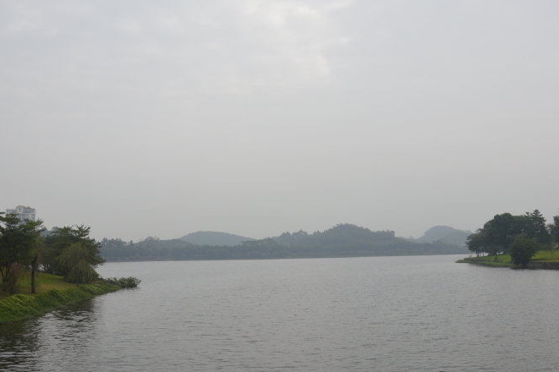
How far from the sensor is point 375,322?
137ft

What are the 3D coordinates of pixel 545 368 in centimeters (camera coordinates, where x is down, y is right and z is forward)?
(831, 1216, 2358)

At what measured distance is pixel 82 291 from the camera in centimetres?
7430

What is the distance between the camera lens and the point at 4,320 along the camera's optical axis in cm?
4541

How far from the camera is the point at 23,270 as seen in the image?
61863mm

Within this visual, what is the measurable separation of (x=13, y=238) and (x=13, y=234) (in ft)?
1.50

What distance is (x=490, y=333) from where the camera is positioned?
112 feet

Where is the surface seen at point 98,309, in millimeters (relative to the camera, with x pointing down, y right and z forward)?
(12937, -18671, 57152)

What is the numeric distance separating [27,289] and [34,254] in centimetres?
501

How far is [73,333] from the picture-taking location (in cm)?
3916

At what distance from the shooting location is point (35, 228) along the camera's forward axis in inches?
2448

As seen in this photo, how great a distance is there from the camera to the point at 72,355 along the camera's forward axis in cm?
3016

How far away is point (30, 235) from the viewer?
58.3 metres

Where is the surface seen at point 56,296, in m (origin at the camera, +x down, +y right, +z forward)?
(12.75, -25.44, 63.53)
